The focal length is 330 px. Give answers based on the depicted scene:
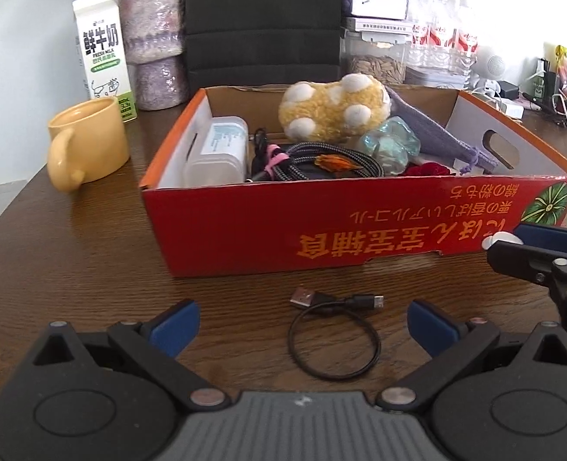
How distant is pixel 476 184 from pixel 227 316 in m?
0.173

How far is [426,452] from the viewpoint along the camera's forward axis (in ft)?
0.137

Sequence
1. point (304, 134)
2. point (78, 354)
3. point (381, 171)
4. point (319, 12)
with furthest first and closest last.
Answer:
point (319, 12) → point (304, 134) → point (381, 171) → point (78, 354)

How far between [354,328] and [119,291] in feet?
0.519

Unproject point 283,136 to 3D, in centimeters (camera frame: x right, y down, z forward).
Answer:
(-0.1, -11.4, 38.3)

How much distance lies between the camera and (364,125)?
259mm

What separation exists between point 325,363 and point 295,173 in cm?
12.8

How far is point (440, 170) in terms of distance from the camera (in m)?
0.245

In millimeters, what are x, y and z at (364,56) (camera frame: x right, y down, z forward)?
(133, -295, 484)

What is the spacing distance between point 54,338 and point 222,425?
0.061m

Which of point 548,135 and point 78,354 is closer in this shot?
point 78,354

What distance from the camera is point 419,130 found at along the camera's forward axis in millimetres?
275

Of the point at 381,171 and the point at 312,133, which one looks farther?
the point at 312,133

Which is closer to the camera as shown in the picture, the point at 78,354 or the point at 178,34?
the point at 78,354

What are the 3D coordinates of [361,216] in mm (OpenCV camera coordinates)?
(45, -8, 185)

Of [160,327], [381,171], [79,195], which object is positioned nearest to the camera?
[160,327]

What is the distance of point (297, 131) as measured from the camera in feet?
0.911

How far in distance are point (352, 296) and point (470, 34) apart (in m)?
0.639

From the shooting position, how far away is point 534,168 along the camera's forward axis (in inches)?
9.32

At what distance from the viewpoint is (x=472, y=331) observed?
82 millimetres

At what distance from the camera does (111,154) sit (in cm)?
33.4

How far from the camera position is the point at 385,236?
19.8 centimetres

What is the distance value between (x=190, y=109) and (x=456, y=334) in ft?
0.908
